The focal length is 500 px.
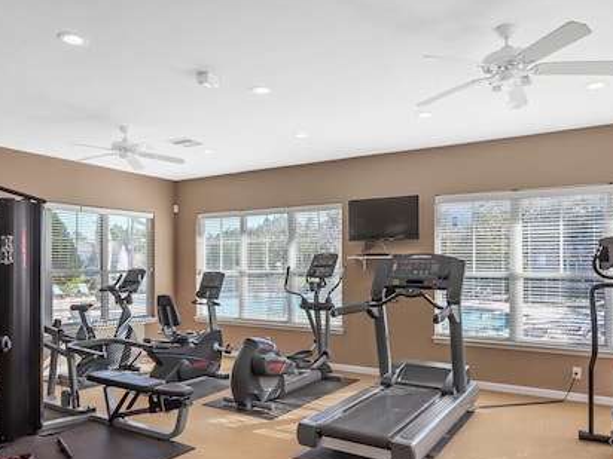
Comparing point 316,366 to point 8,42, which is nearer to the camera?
point 8,42

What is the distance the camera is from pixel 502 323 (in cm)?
550

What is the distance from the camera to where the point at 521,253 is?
547 centimetres

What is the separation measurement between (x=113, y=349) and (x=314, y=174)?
3.41m

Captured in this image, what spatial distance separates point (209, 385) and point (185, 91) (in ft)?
10.7

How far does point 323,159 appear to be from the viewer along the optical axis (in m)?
6.65

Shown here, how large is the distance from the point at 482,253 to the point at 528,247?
1.53 feet

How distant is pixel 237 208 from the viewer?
24.3 ft

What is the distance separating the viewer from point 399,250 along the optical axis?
611cm

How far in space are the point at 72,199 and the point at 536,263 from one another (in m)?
5.66

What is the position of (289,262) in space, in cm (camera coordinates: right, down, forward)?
(-25, 47, 693)

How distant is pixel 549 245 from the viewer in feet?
17.5

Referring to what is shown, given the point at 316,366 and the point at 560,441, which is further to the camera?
the point at 316,366

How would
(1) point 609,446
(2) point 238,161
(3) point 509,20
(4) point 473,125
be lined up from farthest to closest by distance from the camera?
(2) point 238,161 > (4) point 473,125 > (1) point 609,446 > (3) point 509,20

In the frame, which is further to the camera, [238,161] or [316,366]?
[238,161]

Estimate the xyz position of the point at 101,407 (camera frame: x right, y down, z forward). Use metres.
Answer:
(-1.94, 1.69, 4.47)

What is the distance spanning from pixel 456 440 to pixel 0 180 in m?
5.51

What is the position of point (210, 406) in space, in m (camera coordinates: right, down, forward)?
(-0.94, 1.72, 4.66)

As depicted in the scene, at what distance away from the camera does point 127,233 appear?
7177mm

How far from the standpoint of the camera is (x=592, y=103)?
4.45 metres

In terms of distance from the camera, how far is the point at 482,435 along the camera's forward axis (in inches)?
155

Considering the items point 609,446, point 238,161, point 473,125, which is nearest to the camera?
point 609,446

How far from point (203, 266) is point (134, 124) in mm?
3327
